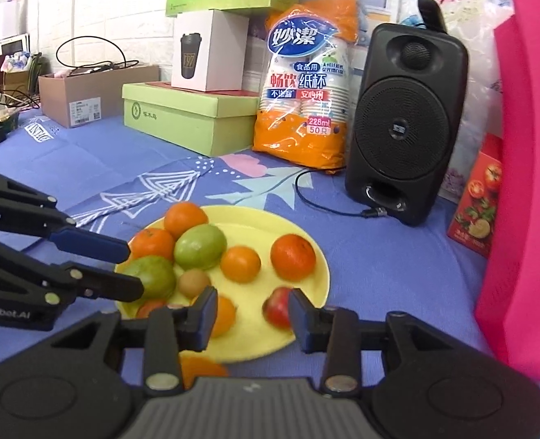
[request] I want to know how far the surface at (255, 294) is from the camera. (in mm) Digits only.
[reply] 243
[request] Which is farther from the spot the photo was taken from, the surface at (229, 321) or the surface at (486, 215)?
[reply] surface at (486, 215)
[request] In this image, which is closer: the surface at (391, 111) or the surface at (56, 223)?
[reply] surface at (56, 223)
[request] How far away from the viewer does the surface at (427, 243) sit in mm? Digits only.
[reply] 314
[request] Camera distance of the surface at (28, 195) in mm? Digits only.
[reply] 158
